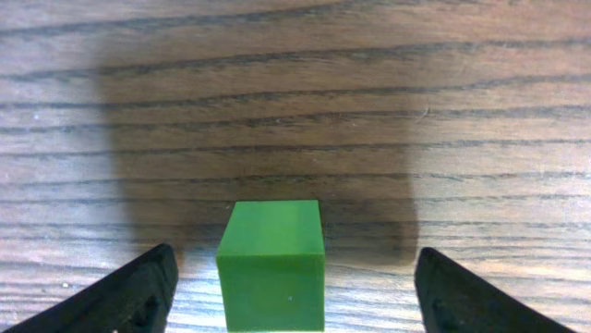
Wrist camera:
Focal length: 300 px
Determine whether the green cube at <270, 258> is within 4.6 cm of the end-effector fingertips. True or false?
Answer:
true
